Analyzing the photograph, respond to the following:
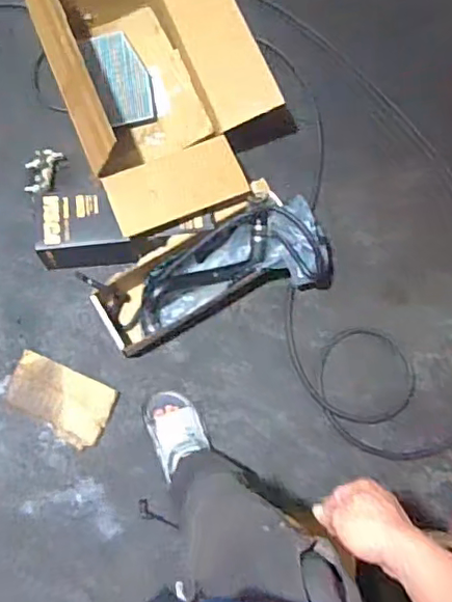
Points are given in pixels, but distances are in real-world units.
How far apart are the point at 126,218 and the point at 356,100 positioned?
0.747m

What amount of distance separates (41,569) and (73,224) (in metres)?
0.797

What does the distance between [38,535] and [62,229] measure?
714 millimetres

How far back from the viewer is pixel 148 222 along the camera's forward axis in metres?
1.430

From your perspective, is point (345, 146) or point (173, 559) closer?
point (173, 559)

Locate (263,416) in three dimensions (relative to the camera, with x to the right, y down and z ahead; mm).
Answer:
(86, 277, 1531)

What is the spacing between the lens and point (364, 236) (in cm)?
165.9

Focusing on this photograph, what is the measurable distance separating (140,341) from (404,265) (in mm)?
724

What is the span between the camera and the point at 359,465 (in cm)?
154.5

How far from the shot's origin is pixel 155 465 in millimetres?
1444

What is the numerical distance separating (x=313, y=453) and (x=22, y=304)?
81.5cm

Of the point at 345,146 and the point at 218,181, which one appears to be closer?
the point at 218,181

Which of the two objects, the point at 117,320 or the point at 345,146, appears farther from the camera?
the point at 345,146

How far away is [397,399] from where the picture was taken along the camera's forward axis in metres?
1.583

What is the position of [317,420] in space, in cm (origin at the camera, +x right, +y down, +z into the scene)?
(21.9, 28.7, 155.1)

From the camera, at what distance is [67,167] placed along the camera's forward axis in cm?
168.7

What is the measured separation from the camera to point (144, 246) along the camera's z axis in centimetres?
144.5

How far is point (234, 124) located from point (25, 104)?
63.0cm

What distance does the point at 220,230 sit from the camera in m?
1.482

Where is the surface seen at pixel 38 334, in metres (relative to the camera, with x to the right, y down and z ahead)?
(-0.477, 0.083, 1.501)

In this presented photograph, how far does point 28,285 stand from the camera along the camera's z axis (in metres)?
1.523
